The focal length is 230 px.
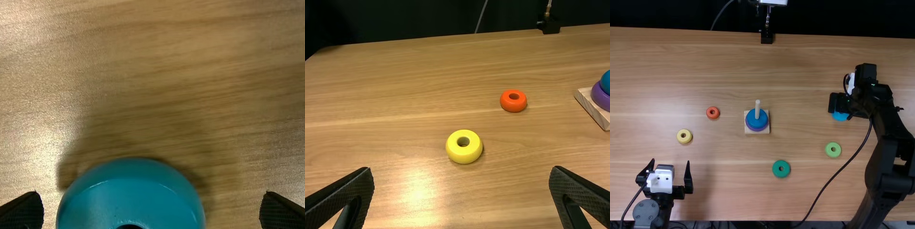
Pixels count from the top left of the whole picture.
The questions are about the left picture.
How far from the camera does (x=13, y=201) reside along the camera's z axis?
8.0cm

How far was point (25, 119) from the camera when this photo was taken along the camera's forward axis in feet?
0.326

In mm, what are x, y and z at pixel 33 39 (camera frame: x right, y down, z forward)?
(-49, -31, 93)

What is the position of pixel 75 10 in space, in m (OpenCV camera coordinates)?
(-0.031, -0.041, 0.091)

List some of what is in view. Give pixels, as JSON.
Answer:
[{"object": "light blue ring", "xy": [131, 202]}]

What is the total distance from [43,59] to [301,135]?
11.6cm

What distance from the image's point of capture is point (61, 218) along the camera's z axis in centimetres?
8.7

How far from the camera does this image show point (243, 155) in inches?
3.99

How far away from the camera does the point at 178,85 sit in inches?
3.78

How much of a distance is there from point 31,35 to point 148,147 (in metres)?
0.068

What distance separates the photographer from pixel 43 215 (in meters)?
0.095

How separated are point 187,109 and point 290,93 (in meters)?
0.044

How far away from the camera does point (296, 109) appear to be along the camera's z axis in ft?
0.319

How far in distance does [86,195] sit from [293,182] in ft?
0.301

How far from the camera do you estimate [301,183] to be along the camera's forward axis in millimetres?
103
